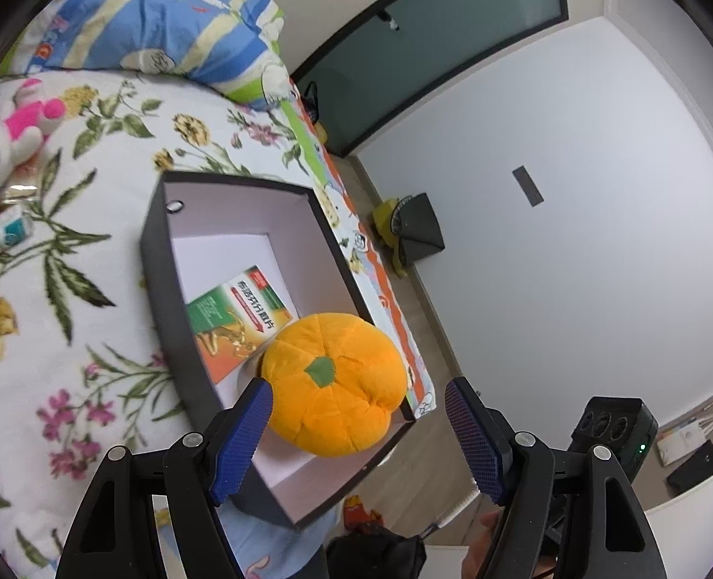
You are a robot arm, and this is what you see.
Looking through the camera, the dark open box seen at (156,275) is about 22.5 centimetres away.
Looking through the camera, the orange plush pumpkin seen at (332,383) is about 24.5 centimetres away.
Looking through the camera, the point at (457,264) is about 180.1 centimetres away.
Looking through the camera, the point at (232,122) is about 47.6 centimetres away.
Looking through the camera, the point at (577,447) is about 15.9 centimetres away.
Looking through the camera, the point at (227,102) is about 48.9 centimetres away.
